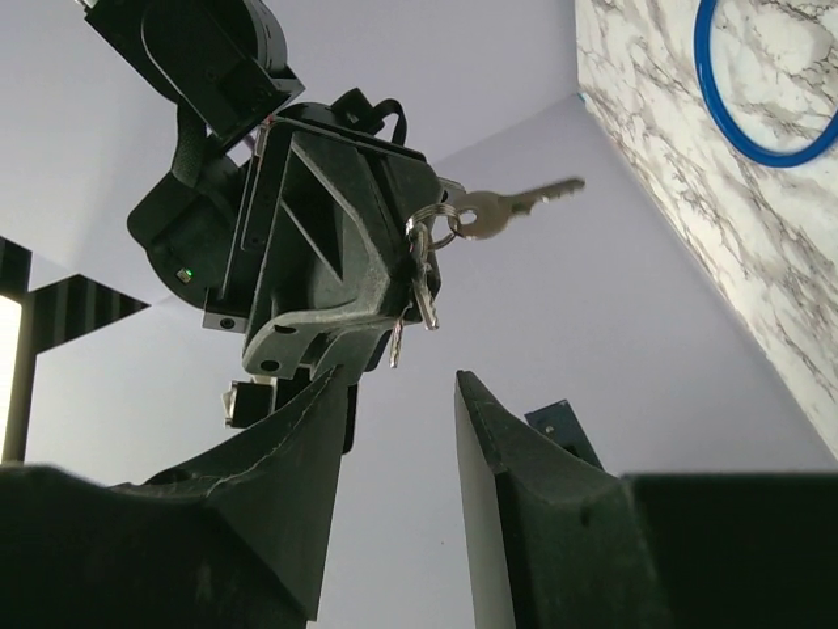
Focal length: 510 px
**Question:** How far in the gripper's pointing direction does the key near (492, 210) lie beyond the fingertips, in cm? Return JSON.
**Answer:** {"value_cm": 1.7}

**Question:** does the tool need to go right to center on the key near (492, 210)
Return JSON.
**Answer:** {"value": true}

